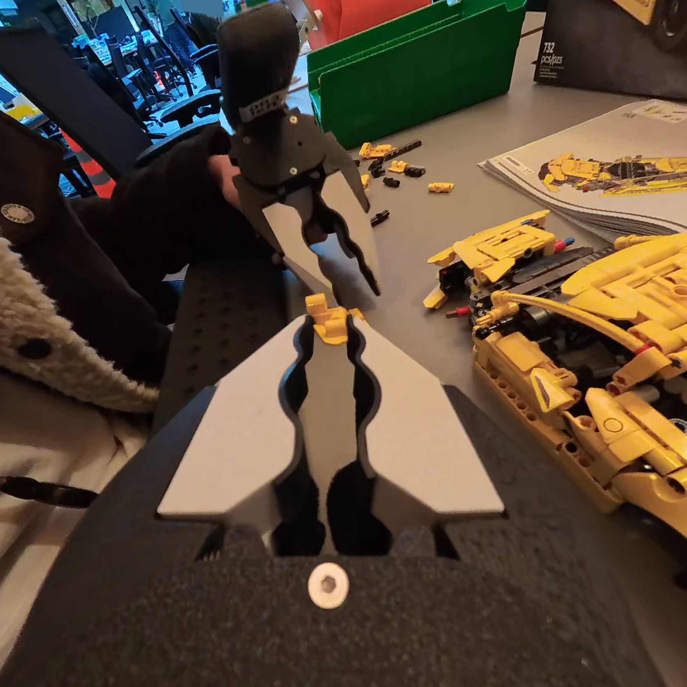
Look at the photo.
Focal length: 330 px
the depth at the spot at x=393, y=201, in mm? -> 394mm
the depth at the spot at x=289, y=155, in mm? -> 264mm
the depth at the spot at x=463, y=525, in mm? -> 61mm
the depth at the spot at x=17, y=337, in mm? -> 183mm
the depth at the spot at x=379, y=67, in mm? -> 461mm
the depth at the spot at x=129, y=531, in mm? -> 58mm
